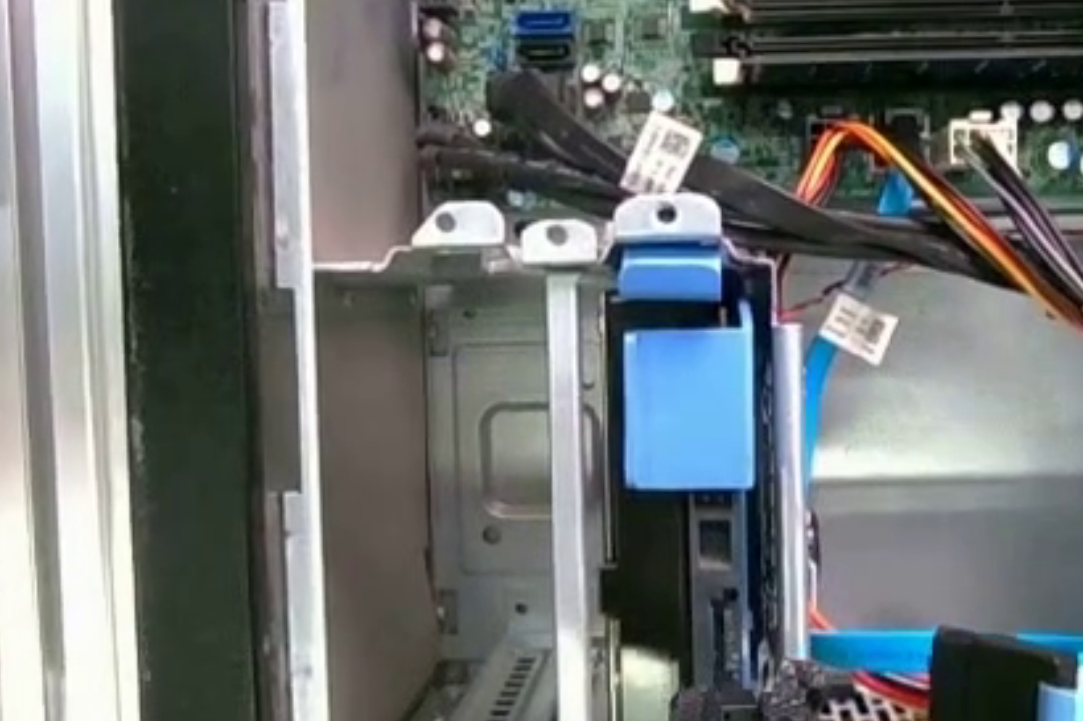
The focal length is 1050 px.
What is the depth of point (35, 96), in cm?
33.0
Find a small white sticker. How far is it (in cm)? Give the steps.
Location: (865, 331)
Opposite edges: (828, 312), (889, 343)
Apparent size = √((889 - 828)² + (343 - 312)²) = 68 px
Physical size ≈ 1.8 cm
Depth = focal length · physical size / apparent size = 1050 · 1.8 / 68 = 27.8 cm
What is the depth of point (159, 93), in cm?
15.4
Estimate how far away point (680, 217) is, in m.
0.168
